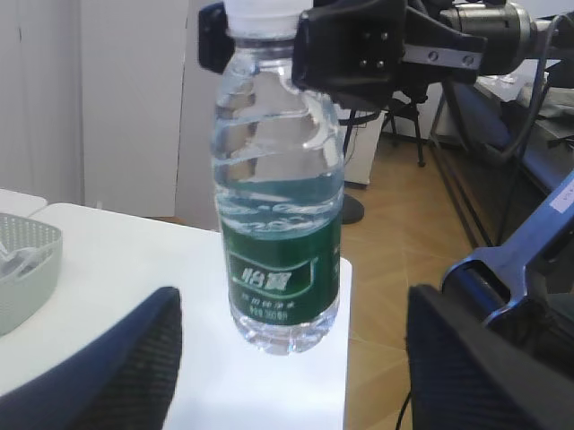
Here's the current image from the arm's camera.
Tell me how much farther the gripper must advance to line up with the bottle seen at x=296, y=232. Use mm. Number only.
100
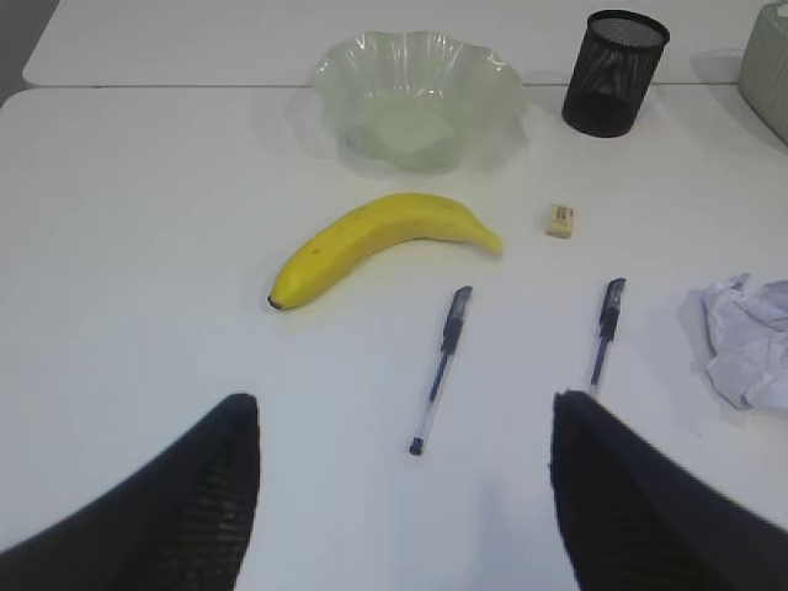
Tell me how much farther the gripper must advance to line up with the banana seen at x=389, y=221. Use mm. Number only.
382
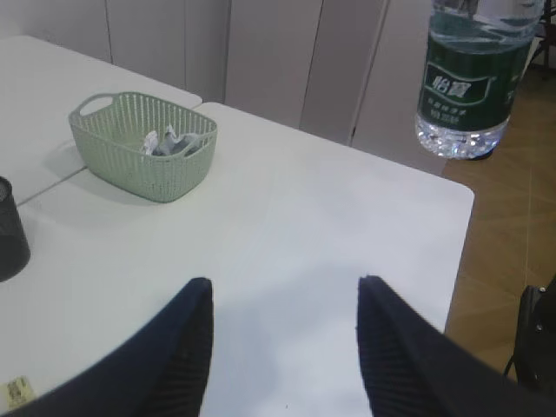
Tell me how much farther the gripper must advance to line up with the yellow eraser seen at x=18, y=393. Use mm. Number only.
205
